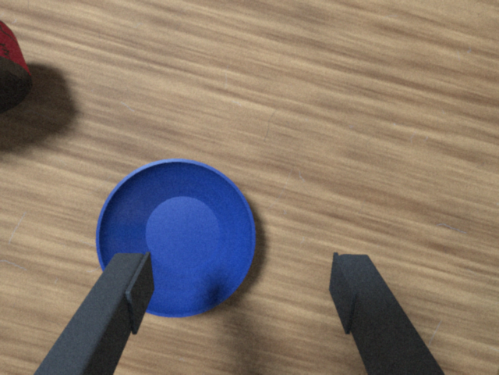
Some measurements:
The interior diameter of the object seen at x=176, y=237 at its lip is 9.4cm.
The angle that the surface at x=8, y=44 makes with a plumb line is 1°.
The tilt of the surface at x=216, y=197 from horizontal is 41°.
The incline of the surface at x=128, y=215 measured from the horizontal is 43°.
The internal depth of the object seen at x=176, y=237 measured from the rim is 2.3cm.
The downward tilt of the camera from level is 87°.
